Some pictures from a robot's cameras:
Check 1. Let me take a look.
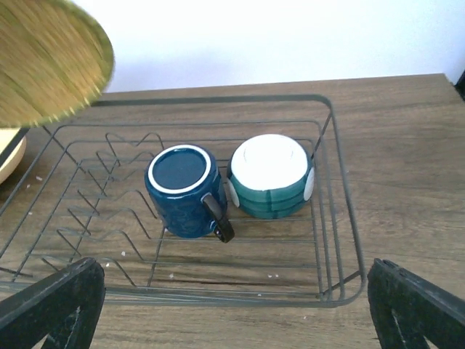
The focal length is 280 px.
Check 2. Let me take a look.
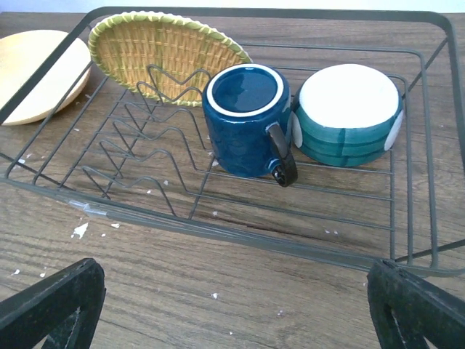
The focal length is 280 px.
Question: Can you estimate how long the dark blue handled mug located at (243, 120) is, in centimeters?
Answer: My estimate is 11 cm.

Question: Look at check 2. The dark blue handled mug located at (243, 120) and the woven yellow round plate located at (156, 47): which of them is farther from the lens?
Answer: The woven yellow round plate, I'd say.

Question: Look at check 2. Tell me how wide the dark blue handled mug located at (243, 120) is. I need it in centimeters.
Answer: roughly 8 cm

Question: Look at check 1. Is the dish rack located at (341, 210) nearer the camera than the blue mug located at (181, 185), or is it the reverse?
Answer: The blue mug.

